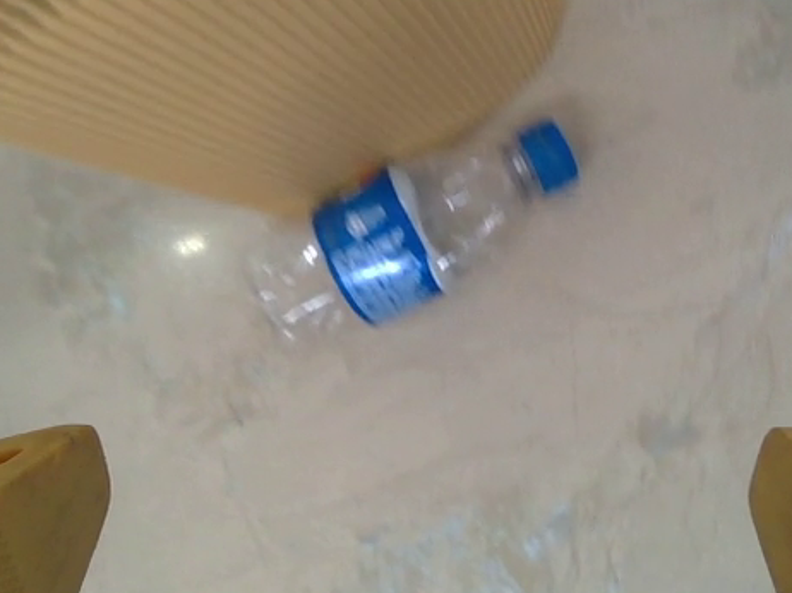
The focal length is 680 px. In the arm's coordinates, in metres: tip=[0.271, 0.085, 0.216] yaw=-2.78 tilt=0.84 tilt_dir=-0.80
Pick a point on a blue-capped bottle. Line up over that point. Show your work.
Blue-capped bottle: pixel (384, 247)
Spot straight below the gripper: (633, 429)
Gap right in the image ~ -0.090 m
Gap up in the image ~ 0.073 m
Image right, in the arm's axes = (cos(yaw), sin(yaw)) = (cos(-2.78), sin(-2.78)) = (-0.935, -0.354)
Image up, in the arm's axes = (-sin(yaw), cos(yaw)) = (0.354, -0.935)
Move = gap right * image right + gap up * image up = -0.090 * (-0.935, -0.354) + 0.073 * (0.354, -0.935) = (0.110, -0.036) m
Goal = tip + move = (0.271, 0.085) + (0.110, -0.036) = (0.381, 0.049) m
Distance to move = sqrt(0.110**2 + (-0.036)**2) = 0.116 m
Lined up before moving (within 0.02 m)? 0.116 >= 0.02, so no
